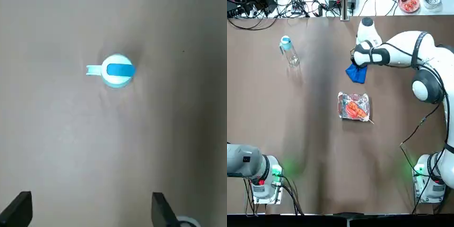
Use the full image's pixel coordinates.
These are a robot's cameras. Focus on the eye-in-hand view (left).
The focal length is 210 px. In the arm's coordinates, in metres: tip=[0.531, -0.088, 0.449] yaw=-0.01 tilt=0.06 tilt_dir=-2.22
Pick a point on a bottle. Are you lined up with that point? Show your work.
Bottle: at (117, 71)
Where the gripper would land: (109, 120)
Gap right in the image ≈ 0.021 m
Gap up in the image ≈ 0.118 m
Image right, in the arm's axes = (cos(yaw), sin(yaw)) = (cos(-0.01), sin(-0.01)) = (1.000, -0.010)
Image up, in the arm's axes = (-sin(yaw), cos(yaw)) = (0.010, 1.000)
Move = gap right × image right + gap up × image up = 0.021 × (1.000, -0.010) + 0.118 × (0.010, 1.000) = (0.022, 0.118) m
Goal = tip + move = (0.531, -0.088) + (0.022, 0.118) = (0.553, 0.030) m
Length of the move = √(0.022² + 0.118²) = 0.120 m
Lined up (within 0.02 m)? 0.120 ≥ 0.02, so no
